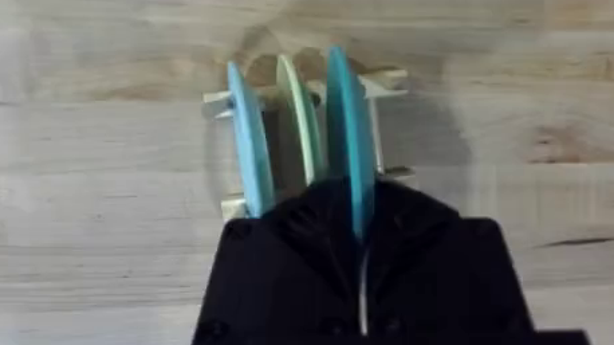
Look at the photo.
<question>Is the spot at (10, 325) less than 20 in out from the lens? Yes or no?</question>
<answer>Yes</answer>
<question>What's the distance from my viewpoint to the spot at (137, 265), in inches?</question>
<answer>13.2 in</answer>
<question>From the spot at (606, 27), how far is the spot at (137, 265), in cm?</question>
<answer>35.0 cm</answer>
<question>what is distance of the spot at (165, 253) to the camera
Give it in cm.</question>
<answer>33.5 cm</answer>
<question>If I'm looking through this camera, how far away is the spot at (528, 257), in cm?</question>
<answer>33.8 cm</answer>
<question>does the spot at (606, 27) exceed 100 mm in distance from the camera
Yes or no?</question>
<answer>Yes</answer>
